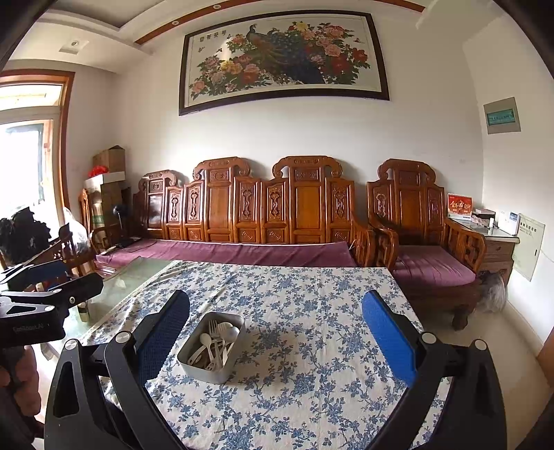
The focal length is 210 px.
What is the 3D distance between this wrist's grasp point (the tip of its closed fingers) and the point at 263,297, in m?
0.641

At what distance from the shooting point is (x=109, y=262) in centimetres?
133.1

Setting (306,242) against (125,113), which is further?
(125,113)

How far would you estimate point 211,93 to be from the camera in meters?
1.498

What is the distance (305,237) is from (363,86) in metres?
1.310

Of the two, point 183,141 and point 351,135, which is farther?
point 183,141

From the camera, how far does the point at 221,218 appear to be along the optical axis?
66.34 inches

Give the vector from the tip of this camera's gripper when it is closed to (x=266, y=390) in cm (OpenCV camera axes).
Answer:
(-2.2, 30.3, 24.3)

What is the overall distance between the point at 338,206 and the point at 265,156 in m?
0.684

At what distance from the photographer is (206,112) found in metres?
1.576

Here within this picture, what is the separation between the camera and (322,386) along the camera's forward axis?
373 mm

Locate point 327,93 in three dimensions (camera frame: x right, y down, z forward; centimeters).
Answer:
(39.4, -108.3, 135.2)

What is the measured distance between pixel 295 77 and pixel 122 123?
1.963 m

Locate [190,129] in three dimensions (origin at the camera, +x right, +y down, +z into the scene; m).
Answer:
(-0.761, -0.937, 1.640)

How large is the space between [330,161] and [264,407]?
1.513 m

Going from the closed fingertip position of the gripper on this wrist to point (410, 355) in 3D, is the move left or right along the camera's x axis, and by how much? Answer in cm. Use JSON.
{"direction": "right", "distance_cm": 5.3}

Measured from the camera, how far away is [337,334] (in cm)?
53.2

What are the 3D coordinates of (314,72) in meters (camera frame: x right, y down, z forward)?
(0.302, -1.273, 1.306)

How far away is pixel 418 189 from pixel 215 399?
1746mm

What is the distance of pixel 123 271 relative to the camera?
0.915 metres

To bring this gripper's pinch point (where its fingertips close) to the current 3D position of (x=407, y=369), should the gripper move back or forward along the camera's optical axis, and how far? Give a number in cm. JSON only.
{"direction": "back", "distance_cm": 6.8}

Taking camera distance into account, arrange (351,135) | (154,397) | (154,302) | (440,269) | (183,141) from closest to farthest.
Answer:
(154,397) < (154,302) < (440,269) < (351,135) < (183,141)

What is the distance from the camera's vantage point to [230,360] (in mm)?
419

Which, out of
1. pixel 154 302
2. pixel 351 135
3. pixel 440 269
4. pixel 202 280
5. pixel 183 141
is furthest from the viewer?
pixel 183 141

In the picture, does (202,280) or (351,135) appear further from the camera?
(351,135)

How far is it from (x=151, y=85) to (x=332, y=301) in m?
2.511

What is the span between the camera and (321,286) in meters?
0.785
